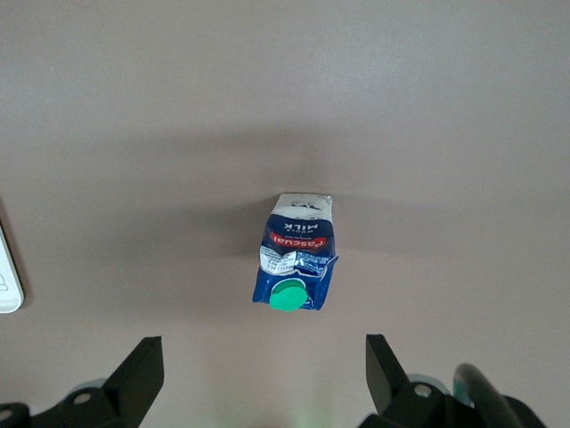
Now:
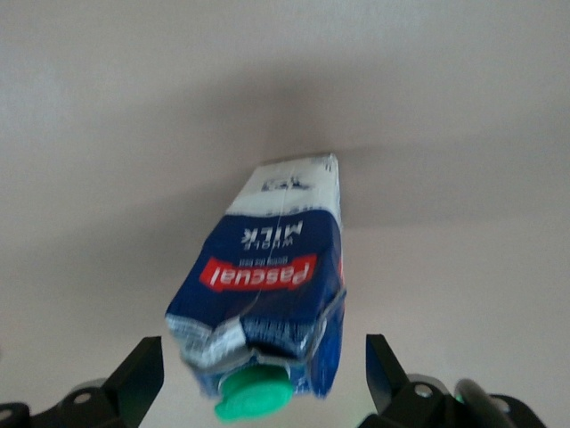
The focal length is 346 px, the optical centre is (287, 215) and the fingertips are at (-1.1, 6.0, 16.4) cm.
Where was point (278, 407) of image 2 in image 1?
[298, 305]
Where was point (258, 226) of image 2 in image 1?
[292, 222]
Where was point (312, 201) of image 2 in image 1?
[321, 216]
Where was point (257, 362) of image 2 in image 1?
[298, 274]
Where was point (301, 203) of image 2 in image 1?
[316, 216]
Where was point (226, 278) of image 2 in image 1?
[280, 241]
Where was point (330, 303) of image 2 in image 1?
[332, 258]
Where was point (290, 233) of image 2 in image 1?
[311, 227]
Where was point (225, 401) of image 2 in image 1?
[278, 292]
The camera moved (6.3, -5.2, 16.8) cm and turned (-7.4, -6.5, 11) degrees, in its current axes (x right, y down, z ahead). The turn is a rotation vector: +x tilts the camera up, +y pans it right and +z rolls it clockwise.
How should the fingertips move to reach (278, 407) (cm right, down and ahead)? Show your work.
Match in image 1: (298, 305)
Lens distortion: small
Without the rotation = (298, 305) rotated by (7.4, 6.5, -11) degrees = (349, 252)
Parallax in y = 252 - 407 = -155 px
Pixels from centre = 252 - 215 = 37 px
Depth = (focal length * move down - pixels from centre * move ahead) / parallax = (346 * (-5.2) - 37 * 16.8) / (-155) = (-1799.2 - 621.6) / (-155) = -2420.8 / (-155) = 15.6 cm
Right of the camera = (x - centre x) * depth / focal length = (278 - 287) * 15.6 / 346 = -0.4 cm
Down from the camera = (y - centre y) * depth / focal length = (407 - 215) * 15.6 / 346 = 8.7 cm
Offset = (right, down, depth) - fingertips = (-0.4, 8.7, 15.6) - (-1.1, 6.0, 16.4) = (0.7, 2.7, -0.8) cm
Would the fingertips close on that exact spot? no
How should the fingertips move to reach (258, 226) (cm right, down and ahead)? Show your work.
Match in image 1: (292, 222)
Lens distortion: small
Without the rotation = (292, 222) rotated by (7.4, 6.5, -11) degrees = (328, 172)
Parallax in x = 328 - 258 = 70 px
Pixels from centre = 328 - 287 = 41 px
Depth = (focal length * move right - pixels from centre * move ahead) / parallax = (346 * 6.3 - 41 * 16.8) / 70 = (2179.8 - 688.8) / 70 = 1491 / 70 = 21.3 cm
Right of the camera = (x - centre x) * depth / focal length = (258 - 287) * 21.3 / 346 = -1.8 cm
Down from the camera = (y - centre y) * depth / focal length = (226 - 215) * 21.3 / 346 = 0.7 cm
Offset = (right, down, depth) - fingertips = (-1.8, 0.7, 21.3) - (-1.1, 6.0, 16.4) = (-0.7, -5.3, 4.9) cm
Would the fingertips close on that exact spot? no
